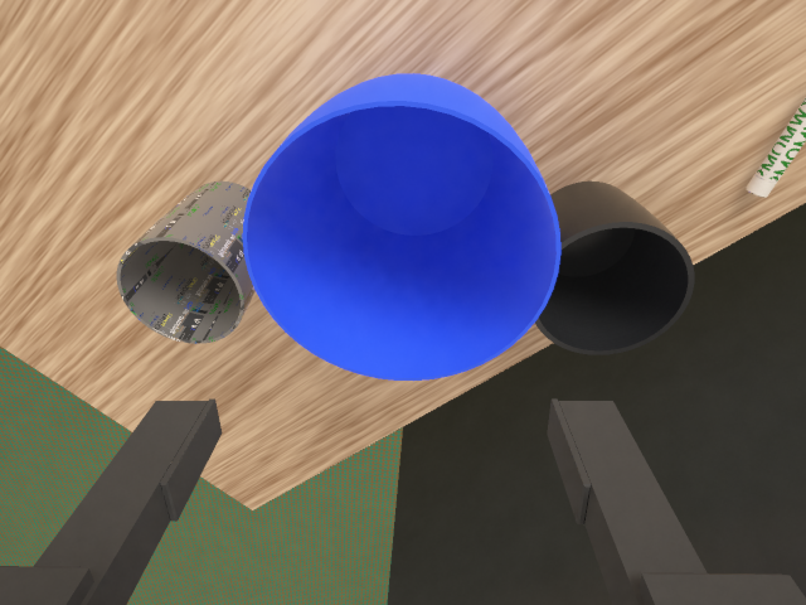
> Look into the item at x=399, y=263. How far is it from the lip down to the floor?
158 millimeters
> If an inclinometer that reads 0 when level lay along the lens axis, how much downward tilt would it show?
55°
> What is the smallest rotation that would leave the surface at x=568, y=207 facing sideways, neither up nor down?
7°
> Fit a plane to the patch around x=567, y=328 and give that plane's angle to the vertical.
4°
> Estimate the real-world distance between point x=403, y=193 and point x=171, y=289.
208 millimeters
